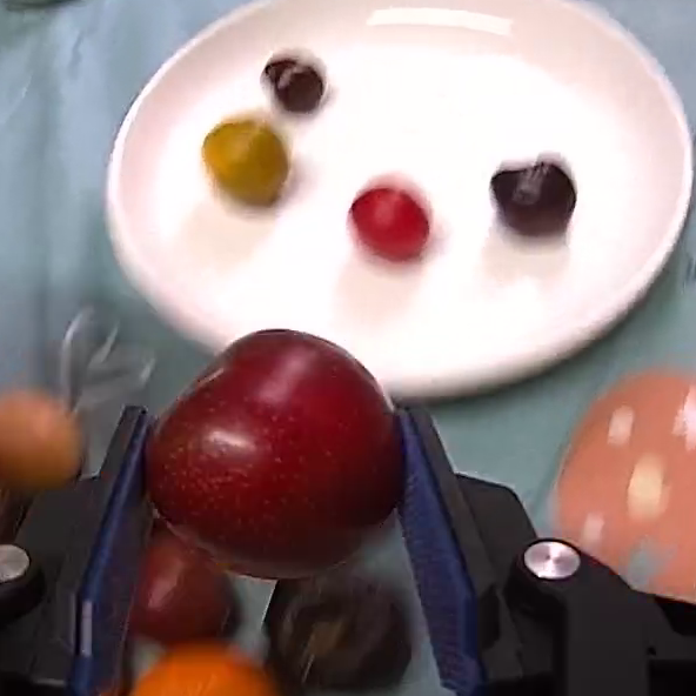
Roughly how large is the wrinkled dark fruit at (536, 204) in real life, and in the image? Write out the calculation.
Real span ≈ 2.9 cm
Opposite edges: (529, 164), (542, 237)
Span in pixels = √((542 - 529)² + (237 - 164)²) = 74 px
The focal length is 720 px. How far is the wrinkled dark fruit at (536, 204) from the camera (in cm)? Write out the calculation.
Distance = focal length × real span / span in pixels = 720 × 2.9 / 74 = 28.2 cm
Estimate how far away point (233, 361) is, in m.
0.111
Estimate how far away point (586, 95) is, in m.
0.319
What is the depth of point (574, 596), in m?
0.066
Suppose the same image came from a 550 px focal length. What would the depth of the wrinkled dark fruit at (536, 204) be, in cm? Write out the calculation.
Distance = focal length × real span / span in pixels = 550 × 2.9 / 74 = 21.6 cm
